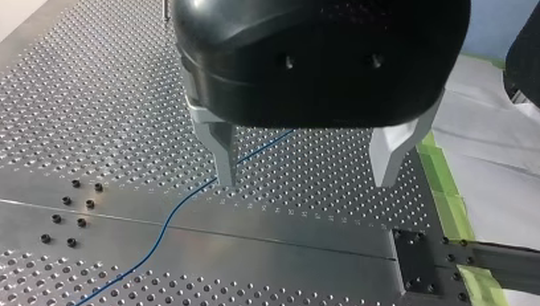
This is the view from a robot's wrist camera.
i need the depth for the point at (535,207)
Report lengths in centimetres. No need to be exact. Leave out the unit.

69

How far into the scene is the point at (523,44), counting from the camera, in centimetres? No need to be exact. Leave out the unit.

99

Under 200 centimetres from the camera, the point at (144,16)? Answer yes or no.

yes

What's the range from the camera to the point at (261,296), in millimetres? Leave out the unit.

475

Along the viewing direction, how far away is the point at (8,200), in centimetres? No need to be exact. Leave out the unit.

51

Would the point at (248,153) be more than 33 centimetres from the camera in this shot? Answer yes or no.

yes

